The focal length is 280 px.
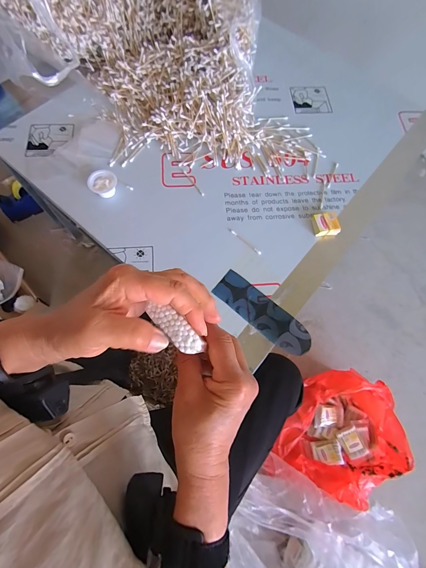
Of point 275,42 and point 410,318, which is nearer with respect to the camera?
point 275,42

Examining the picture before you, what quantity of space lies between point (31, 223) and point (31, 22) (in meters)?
0.628

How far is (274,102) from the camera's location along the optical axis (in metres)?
0.678

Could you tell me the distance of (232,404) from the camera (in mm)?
221

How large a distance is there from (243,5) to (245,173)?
31.2 centimetres

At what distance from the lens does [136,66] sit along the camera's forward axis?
609 millimetres

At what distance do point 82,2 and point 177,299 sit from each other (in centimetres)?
74.4

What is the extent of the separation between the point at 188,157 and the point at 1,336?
0.505 meters

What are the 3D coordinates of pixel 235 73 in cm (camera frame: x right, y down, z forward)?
(4.7, -44.0, 58.1)

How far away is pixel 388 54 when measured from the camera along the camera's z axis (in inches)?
52.96

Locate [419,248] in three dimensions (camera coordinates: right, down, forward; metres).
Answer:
(0.816, -0.142, 1.098)

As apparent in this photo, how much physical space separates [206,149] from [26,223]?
79.6cm

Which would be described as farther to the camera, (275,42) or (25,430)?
(275,42)

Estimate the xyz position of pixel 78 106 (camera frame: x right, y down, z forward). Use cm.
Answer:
(-30.3, -40.0, 62.9)

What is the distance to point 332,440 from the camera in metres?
0.765

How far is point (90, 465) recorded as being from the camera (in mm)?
252

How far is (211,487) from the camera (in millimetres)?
221

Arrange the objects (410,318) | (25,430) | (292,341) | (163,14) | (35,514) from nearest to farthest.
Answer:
1. (35,514)
2. (25,430)
3. (292,341)
4. (163,14)
5. (410,318)

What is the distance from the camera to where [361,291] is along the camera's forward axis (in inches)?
38.74

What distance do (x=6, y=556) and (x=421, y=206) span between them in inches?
59.09

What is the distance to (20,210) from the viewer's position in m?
1.007

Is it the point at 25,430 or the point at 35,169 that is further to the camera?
the point at 35,169

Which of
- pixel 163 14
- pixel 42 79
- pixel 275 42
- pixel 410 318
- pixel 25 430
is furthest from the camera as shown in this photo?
pixel 410 318
